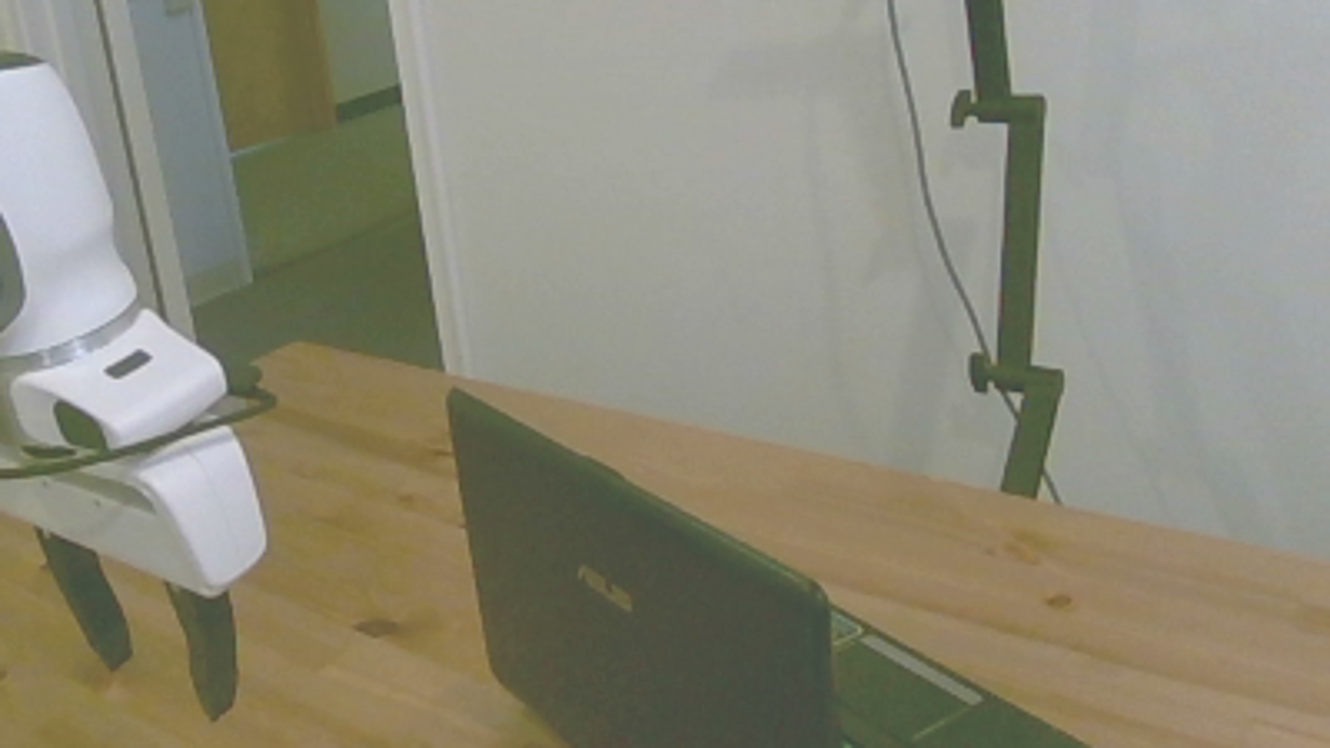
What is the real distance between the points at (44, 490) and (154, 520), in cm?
9.2
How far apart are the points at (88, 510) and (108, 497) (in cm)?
2.5
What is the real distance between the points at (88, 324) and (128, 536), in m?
0.110
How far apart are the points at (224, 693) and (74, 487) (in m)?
0.133
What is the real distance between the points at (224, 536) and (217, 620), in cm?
8.1
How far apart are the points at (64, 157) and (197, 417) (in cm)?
13.3
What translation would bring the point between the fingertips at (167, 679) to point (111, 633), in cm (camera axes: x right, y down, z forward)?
-3.6, -1.9, 1.8
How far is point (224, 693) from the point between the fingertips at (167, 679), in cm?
4.9
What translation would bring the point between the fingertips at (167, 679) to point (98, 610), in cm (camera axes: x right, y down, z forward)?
-4.0, -3.4, 1.0
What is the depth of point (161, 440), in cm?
59.1
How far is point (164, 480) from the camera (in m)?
0.579
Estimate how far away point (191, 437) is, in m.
0.596
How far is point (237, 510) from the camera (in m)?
0.604
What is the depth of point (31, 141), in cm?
57.4
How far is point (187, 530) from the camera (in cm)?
58.6
